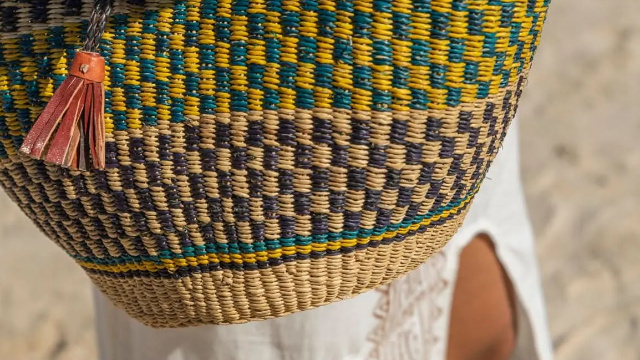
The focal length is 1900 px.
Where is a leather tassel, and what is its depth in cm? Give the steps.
Position in the image: (73, 118)
Endpoints: (59, 163), (94, 52)
Span in pixels = √((94 − 59)² + (163 − 52)²) = 116 px
Actual span ≈ 8.0 cm
Depth = focal length × actual span ÷ span in pixels = 1900 × 8.0 ÷ 116 = 131.0 cm
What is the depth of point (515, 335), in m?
1.804
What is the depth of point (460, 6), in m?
1.261
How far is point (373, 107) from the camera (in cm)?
128.7
